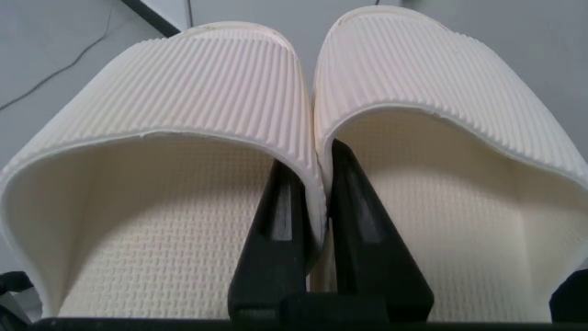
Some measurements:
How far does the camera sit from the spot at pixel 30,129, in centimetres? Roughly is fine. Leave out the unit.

80

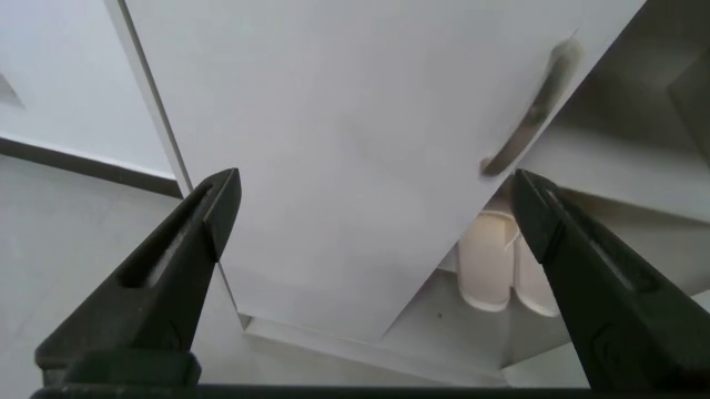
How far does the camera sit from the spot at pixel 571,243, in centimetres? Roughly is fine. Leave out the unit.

9

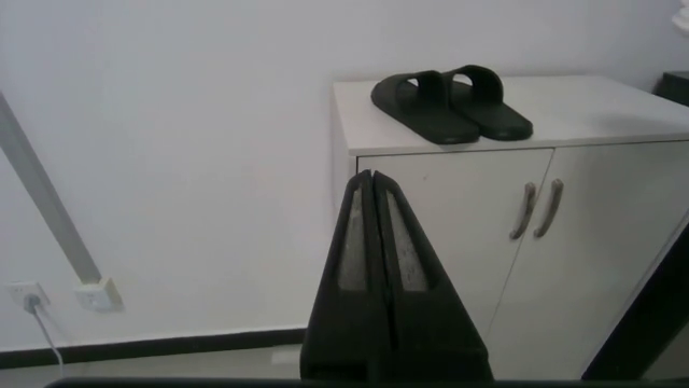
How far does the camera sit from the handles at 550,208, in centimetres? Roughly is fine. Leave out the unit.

42

